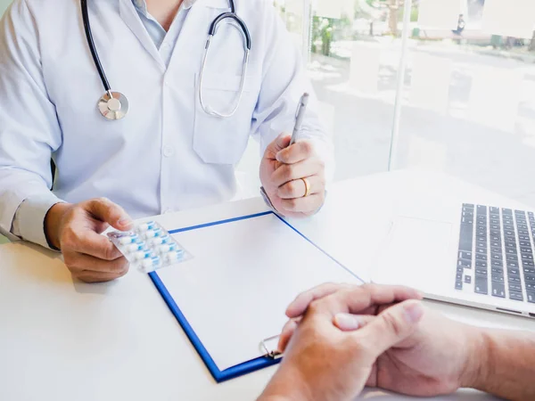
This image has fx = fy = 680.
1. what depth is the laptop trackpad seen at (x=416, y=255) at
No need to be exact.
About 0.94 m
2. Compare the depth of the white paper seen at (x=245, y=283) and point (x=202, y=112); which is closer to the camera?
The white paper seen at (x=245, y=283)
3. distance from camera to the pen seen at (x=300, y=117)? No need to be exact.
About 0.98 m
